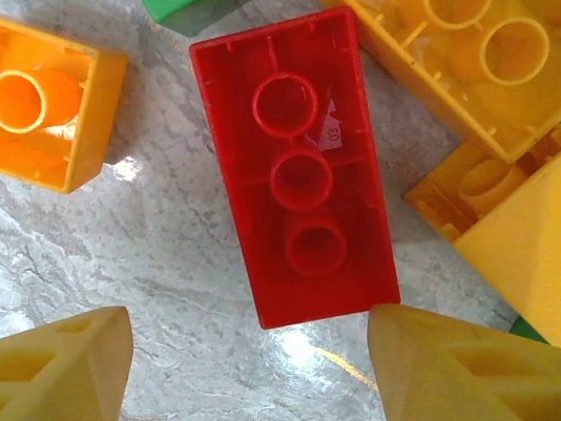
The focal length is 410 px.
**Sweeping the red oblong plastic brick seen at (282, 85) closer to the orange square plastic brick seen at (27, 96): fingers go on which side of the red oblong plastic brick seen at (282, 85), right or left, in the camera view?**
right

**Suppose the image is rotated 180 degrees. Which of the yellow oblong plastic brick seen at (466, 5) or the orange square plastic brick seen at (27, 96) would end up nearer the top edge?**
the orange square plastic brick

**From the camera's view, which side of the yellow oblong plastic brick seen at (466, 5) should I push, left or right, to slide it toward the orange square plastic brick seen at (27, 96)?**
right

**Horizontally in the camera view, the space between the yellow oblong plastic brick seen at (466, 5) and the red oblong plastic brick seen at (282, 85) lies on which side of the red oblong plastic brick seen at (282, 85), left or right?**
right

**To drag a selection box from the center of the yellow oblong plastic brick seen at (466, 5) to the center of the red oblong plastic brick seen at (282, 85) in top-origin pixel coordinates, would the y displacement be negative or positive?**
positive

